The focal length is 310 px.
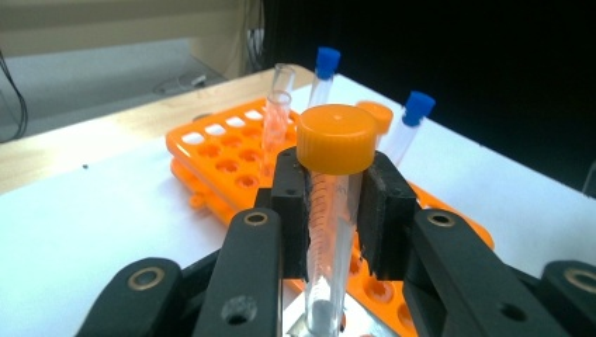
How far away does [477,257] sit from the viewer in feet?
0.20

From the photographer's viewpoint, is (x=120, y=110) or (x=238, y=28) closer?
(x=120, y=110)

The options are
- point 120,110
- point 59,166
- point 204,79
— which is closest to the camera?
point 59,166

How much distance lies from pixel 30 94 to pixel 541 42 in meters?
2.03

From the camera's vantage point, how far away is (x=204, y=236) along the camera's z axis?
237 millimetres

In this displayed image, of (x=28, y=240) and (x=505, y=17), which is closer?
(x=28, y=240)

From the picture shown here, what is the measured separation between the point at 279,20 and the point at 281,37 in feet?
0.22

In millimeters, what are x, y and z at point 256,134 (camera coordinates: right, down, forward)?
(-37, -31, 276)

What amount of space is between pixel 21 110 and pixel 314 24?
4.120ft

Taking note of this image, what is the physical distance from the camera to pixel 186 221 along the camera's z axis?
24.5cm

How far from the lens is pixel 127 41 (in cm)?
132.2

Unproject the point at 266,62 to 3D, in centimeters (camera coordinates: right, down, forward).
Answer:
(-14.5, -48.9, 140.2)

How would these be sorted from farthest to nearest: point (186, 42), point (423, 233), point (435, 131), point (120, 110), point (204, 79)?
point (186, 42) > point (204, 79) > point (120, 110) > point (435, 131) > point (423, 233)

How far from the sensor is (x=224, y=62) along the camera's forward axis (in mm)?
1828

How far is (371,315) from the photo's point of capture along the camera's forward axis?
4.95 inches

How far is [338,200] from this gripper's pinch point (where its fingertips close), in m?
0.02

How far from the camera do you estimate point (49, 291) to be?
0.19m

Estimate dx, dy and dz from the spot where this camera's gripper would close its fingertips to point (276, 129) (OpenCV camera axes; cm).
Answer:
(-2.4, -2.8, 9.0)

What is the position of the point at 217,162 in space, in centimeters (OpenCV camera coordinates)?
(-6.1, -0.5, 23.2)

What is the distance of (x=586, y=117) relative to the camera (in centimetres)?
76.6

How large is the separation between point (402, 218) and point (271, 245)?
0.04m

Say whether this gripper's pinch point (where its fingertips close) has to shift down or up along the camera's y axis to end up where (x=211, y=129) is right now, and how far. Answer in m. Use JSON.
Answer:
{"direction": "up", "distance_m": 0.036}

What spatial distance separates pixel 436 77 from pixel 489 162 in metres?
0.71

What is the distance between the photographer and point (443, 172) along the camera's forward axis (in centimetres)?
35.3

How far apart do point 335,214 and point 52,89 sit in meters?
1.95

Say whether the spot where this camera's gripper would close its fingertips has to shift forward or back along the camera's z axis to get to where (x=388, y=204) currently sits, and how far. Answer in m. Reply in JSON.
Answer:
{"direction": "back", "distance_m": 0.033}

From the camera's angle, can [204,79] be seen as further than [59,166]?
Yes
